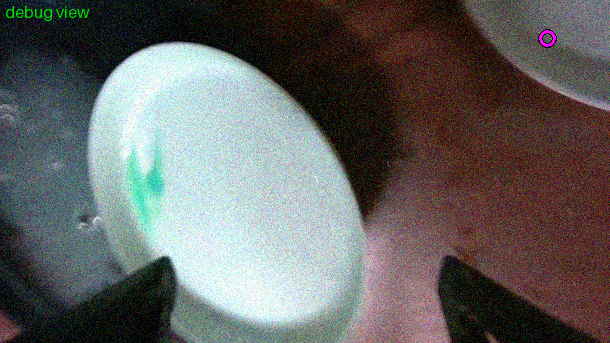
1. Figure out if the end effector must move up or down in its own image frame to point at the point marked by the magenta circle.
up
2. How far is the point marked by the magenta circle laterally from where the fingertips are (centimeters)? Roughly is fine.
right: 10 centimetres
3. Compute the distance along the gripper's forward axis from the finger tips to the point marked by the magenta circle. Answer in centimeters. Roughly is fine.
approx. 6 centimetres
